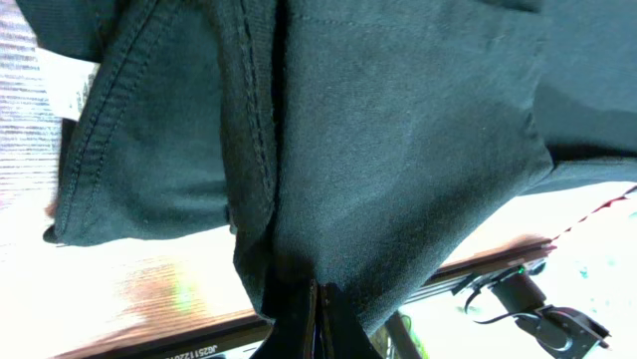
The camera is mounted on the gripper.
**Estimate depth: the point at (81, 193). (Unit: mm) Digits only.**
118

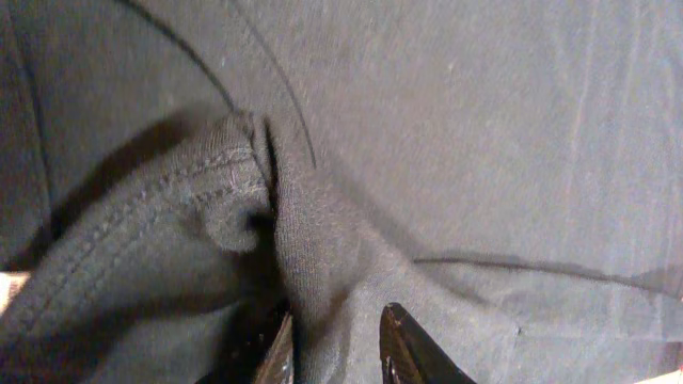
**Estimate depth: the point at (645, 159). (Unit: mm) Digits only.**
285

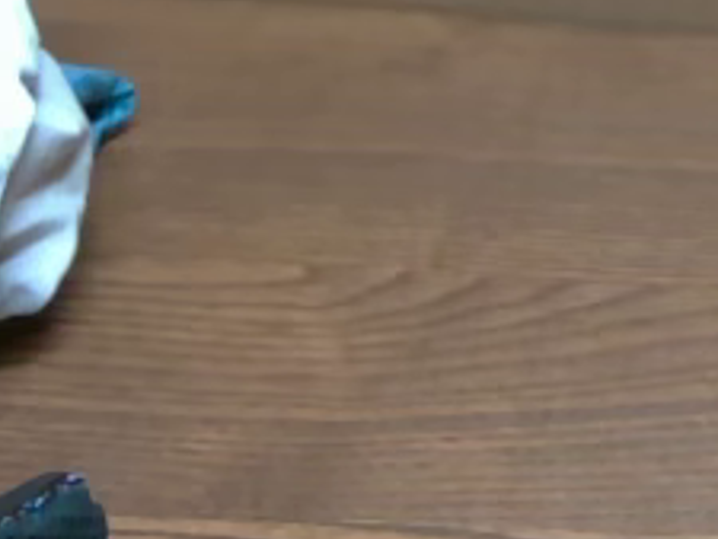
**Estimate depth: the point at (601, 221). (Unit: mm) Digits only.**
428

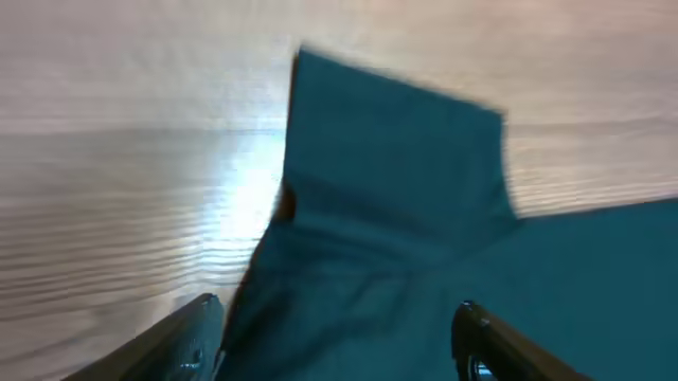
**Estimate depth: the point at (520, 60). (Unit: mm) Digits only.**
282

